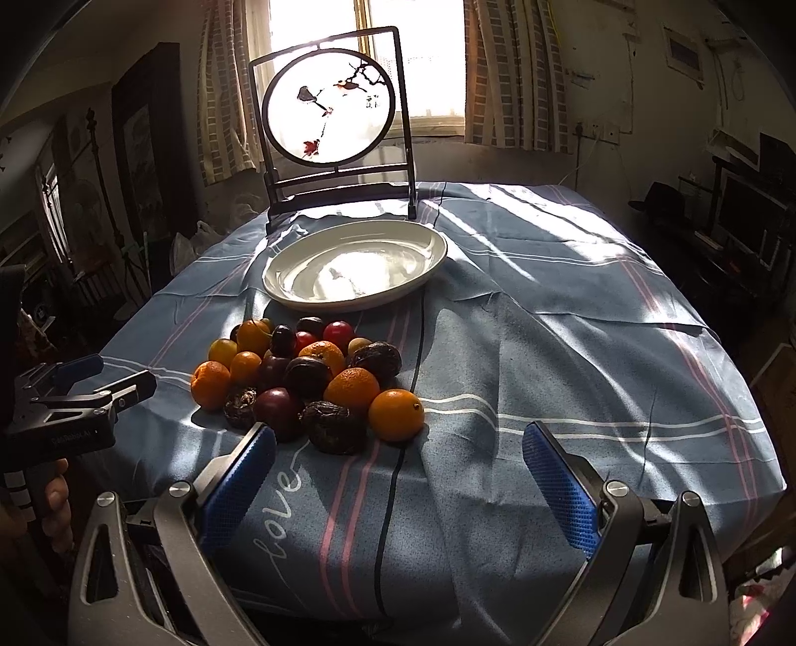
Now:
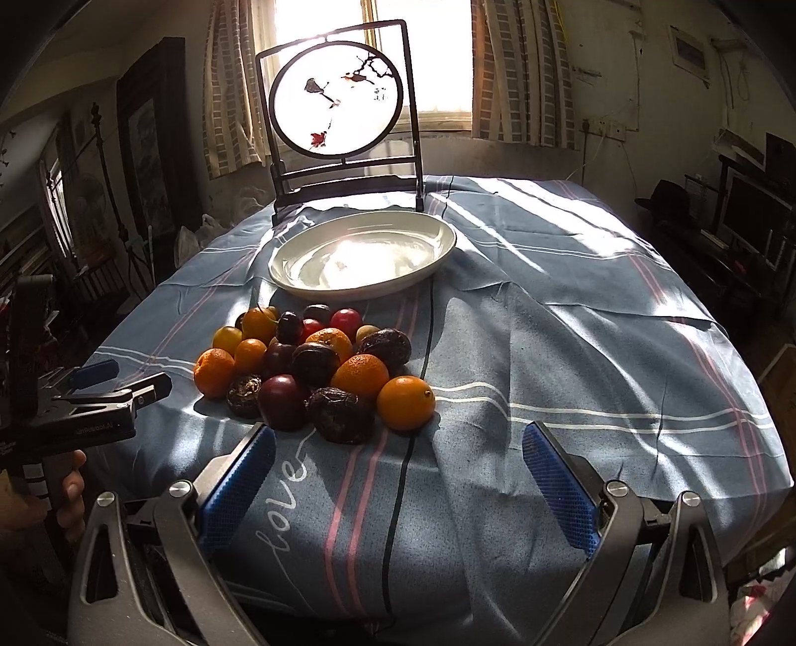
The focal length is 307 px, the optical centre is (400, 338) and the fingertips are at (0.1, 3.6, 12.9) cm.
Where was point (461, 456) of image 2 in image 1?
[449, 467]
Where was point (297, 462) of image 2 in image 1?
[292, 473]
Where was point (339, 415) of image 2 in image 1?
[331, 428]
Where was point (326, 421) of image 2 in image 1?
[320, 433]
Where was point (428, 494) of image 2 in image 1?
[417, 503]
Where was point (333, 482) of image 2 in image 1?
[327, 492]
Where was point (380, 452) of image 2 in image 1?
[372, 464]
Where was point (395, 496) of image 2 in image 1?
[386, 505]
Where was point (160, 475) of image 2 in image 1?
[160, 484]
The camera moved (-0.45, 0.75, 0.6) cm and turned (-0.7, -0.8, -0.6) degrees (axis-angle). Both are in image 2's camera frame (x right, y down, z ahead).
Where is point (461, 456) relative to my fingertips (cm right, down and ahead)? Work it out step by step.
In image 1: (449, 467)
Lens distortion: small
With the camera's turn undone = (449, 467) rotated by (0.7, 0.8, 0.6) degrees = (452, 463)
Disparity in x = 452 - 461 = -9 px, too small to triangulate
Estimated depth ≈ 16.7 cm
Right of the camera ≈ 3.6 cm
Down from the camera ≈ 6.9 cm
From the fingertips = (right, down, depth) - fingertips = (3.6, 6.9, 16.7) - (0.1, 3.6, 12.9) = (3.5, 3.3, 3.8) cm
Between the fingers? no
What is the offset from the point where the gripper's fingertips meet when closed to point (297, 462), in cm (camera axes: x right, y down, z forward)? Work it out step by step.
In image 1: (292, 473)
Lens distortion: too large to triangulate
Estimated depth ≈ 18.3 cm
Right of the camera ≈ -6.8 cm
Down from the camera ≈ 8.2 cm
From the fingertips = (right, down, depth) - fingertips = (-6.8, 8.2, 18.3) - (0.1, 3.6, 12.9) = (-6.9, 4.6, 5.4) cm
Between the fingers? no
